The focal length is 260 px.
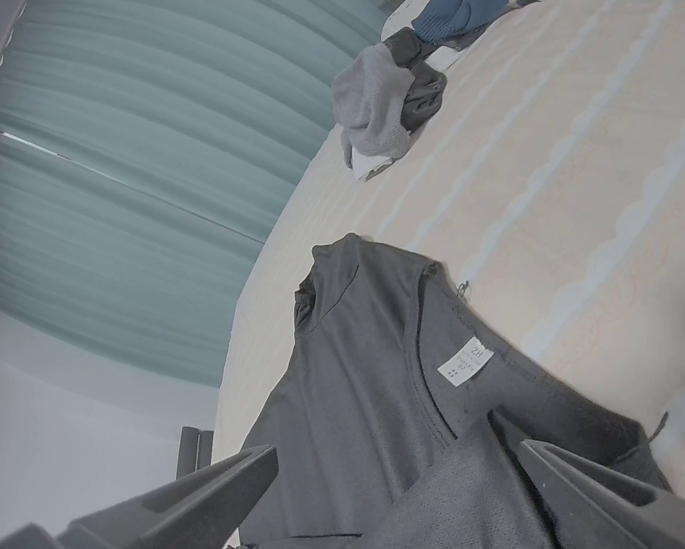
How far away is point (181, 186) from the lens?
1.442 metres

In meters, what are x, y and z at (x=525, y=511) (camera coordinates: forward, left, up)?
(0.070, -0.079, -0.105)

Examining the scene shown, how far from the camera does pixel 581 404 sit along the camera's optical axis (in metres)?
0.078

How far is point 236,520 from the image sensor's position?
57 millimetres

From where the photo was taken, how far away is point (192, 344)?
2.102 metres

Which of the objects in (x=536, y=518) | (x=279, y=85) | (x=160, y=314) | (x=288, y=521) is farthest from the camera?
(x=160, y=314)

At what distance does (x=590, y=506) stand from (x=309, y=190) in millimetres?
986

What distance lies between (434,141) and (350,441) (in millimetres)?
349

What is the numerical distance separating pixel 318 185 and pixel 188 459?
221.3 cm

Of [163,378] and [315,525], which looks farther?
[163,378]

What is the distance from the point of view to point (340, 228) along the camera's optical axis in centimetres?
45.6

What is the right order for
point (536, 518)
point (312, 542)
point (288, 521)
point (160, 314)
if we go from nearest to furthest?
point (536, 518), point (312, 542), point (288, 521), point (160, 314)

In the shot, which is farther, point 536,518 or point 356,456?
point 356,456

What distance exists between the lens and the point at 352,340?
26.2 centimetres

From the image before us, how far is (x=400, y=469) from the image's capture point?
0.145m

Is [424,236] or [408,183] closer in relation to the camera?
[424,236]

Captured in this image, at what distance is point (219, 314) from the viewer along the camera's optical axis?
6.517 ft

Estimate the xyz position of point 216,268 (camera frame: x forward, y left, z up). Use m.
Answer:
(1.765, 0.863, 0.055)

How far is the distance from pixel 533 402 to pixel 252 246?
5.848 ft

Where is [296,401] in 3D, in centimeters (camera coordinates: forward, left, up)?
(33.4, 6.8, -16.8)

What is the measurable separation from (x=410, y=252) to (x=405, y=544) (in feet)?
0.756

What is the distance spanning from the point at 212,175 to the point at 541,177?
1646mm

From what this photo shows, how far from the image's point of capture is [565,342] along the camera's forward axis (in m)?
0.101
